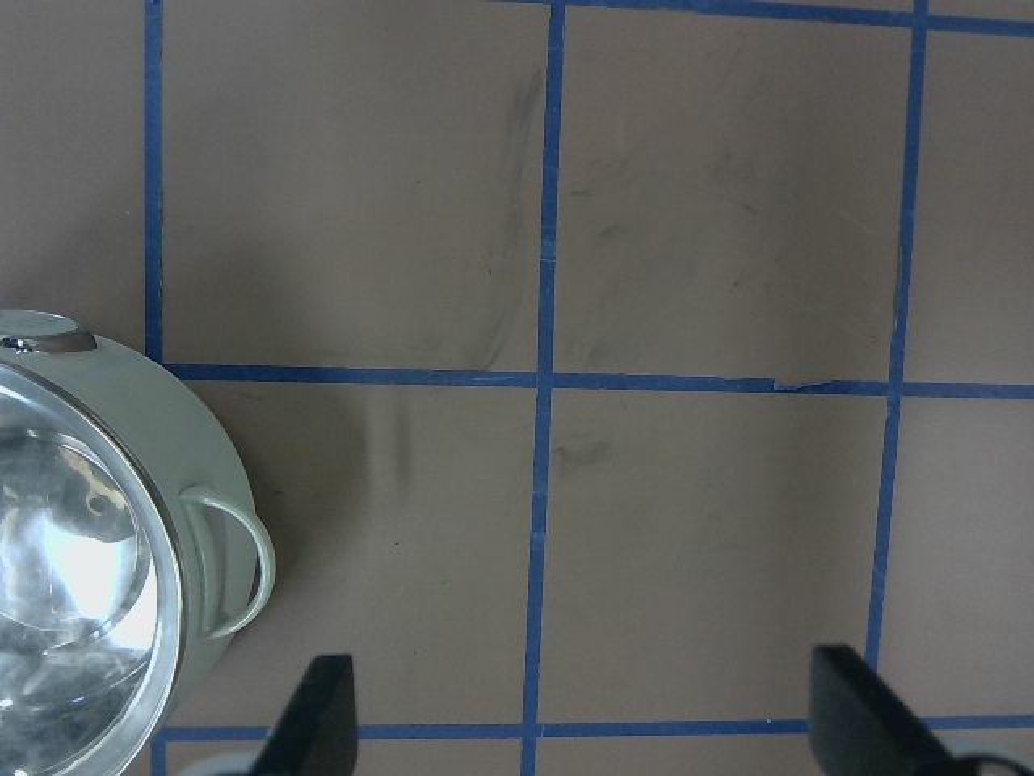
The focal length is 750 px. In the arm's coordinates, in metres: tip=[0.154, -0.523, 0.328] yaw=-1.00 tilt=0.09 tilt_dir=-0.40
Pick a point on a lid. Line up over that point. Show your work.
Lid: at (91, 607)
Spot straight below the gripper: (505, 456)
Gap right in the picture ≈ -0.232 m
Gap up in the picture ≈ -0.069 m
Picture right, in the arm's axes = (cos(yaw), sin(yaw)) = (cos(-1.00), sin(-1.00)) = (0.540, -0.841)
Picture up, in the arm's axes = (-sin(yaw), cos(yaw)) = (0.841, 0.540)
Move = gap right · picture right + gap up · picture up = -0.232 · (0.540, -0.841) + (-0.069) · (0.841, 0.540) = (-0.183, 0.158) m
Goal = tip + move = (0.154, -0.523) + (-0.183, 0.158) = (-0.029, -0.365) m
Distance to move = √((-0.183)² + 0.158²) = 0.242 m
Lined up before moving (within 0.02 m)? 0.242 ≥ 0.02, so no
